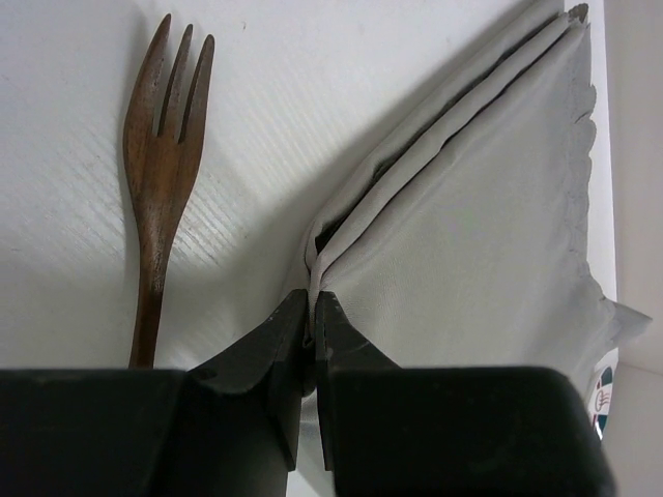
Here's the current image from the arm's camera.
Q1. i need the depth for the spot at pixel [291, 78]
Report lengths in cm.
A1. I'd estimate 15.6cm.

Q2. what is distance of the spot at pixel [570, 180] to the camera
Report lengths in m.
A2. I'd say 0.374m.

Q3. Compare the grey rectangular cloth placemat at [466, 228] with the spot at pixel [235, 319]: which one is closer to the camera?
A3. The spot at pixel [235, 319], I think.

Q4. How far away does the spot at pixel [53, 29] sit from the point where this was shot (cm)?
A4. It's roughly 10.2cm from the lens.

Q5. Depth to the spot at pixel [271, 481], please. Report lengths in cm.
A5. The depth is 7.8cm.

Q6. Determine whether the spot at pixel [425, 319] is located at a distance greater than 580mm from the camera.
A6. no

